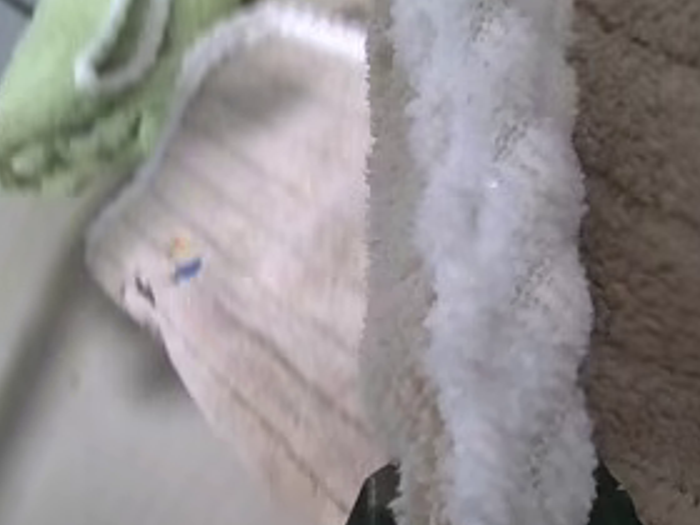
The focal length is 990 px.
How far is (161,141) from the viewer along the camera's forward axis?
1.217 feet

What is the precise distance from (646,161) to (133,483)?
0.707ft

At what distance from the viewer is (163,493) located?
0.880 feet

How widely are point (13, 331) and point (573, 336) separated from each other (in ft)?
1.36

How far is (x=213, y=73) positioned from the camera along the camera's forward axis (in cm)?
36.2

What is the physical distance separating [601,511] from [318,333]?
0.530 ft

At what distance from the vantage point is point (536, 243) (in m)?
0.07

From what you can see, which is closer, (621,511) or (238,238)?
(621,511)

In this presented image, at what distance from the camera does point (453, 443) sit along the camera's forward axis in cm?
6.8

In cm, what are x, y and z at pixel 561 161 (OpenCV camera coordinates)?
(1.6, -0.8, 7.6)

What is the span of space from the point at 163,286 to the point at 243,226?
3.2cm

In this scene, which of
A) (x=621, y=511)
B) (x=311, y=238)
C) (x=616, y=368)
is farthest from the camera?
(x=311, y=238)

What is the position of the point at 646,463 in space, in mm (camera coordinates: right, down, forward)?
(30, 20, 98)

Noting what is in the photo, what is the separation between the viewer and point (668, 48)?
0.364 feet

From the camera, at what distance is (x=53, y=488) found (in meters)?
0.33

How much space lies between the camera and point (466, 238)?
0.07 meters

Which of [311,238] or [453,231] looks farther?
[311,238]

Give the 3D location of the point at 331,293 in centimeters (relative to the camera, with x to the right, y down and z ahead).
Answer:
(-0.4, 0.8, 23.4)

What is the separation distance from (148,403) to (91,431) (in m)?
0.04

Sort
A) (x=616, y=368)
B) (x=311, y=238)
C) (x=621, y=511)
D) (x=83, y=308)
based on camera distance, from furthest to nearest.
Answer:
(x=83, y=308) > (x=311, y=238) > (x=616, y=368) > (x=621, y=511)

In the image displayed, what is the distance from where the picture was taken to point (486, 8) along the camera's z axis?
8.2 cm

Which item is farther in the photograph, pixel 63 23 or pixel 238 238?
pixel 63 23
